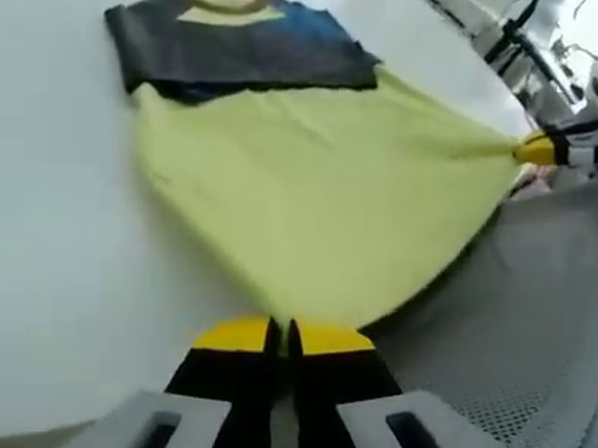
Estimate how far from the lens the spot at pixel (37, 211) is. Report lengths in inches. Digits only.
6.5
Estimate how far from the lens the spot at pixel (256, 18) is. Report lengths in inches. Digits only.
13.9
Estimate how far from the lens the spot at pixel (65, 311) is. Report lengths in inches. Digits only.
6.0
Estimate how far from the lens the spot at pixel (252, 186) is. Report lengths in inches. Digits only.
9.0
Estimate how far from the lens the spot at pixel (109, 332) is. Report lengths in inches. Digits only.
6.3
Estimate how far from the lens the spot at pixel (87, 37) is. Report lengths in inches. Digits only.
9.4
